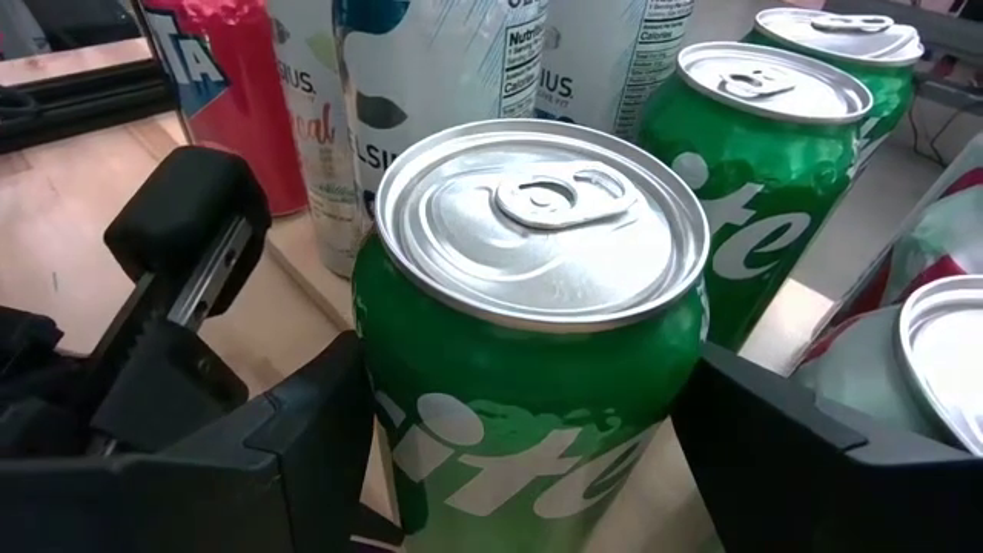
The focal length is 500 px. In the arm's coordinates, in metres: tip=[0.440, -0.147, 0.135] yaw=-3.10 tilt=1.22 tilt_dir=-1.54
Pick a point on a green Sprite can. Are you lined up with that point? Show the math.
Green Sprite can: at (756, 112)
Where the gripper would land if it went straight down: (536, 358)
Error right in the image: about 0.058 m
Error up in the image: about 0.054 m
Image right, in the arm's axes = (cos(yaw), sin(yaw)) = (cos(-3.10), sin(-3.10)) = (-0.999, -0.042)
Image up, in the arm's axes = (-sin(yaw), cos(yaw)) = (0.042, -0.999)
Move = error right * image right + error up * image up = 0.058 * (-0.999, -0.042) + 0.054 * (0.042, -0.999) = (-0.056, -0.056) m
Target = tip + move = (0.440, -0.147) + (-0.056, -0.056) = (0.384, -0.203) m
Distance to move = sqrt((-0.056)^2 + (-0.056)^2) = 0.079 m
Lined up (within 0.02 m)? 0.079 >= 0.02, so no
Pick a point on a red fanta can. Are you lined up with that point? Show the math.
Red fanta can: at (209, 33)
Where the gripper would land if it went straight down: (536, 358)
Error right in the image: about -0.122 m
Error up in the image: about 0.141 m
Image right, in the arm's axes = (cos(yaw), sin(yaw)) = (cos(-3.10), sin(-3.10)) = (-0.999, -0.042)
Image up, in the arm's axes = (-sin(yaw), cos(yaw)) = (0.042, -0.999)
Move = error right * image right + error up * image up = -0.122 * (-0.999, -0.042) + 0.141 * (0.042, -0.999) = (0.128, -0.136) m
Target = tip + move = (0.440, -0.147) + (0.128, -0.136) = (0.568, -0.283) m
Distance to move = sqrt(0.128^2 + (-0.136)^2) = 0.187 m
Lined up (within 0.02 m)? 0.187 >= 0.02, so no
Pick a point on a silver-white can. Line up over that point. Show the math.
Silver-white can: at (612, 45)
Where the gripper would land if it went straight down: (536, 358)
Error right in the image: about 0.030 m
Error up in the image: about 0.105 m
Image right, in the arm's axes = (cos(yaw), sin(yaw)) = (cos(-3.10), sin(-3.10)) = (-0.999, -0.042)
Image up, in the arm's axes = (-sin(yaw), cos(yaw)) = (0.042, -0.999)
Move = error right * image right + error up * image up = 0.030 * (-0.999, -0.042) + 0.105 * (0.042, -0.999) = (-0.026, -0.106) m
Target = tip + move = (0.440, -0.147) + (-0.026, -0.106) = (0.414, -0.253) m
Distance to move = sqrt((-0.026)^2 + (-0.106)^2) = 0.109 m
Already lined up (within 0.02 m)? 0.109 >= 0.02, so no
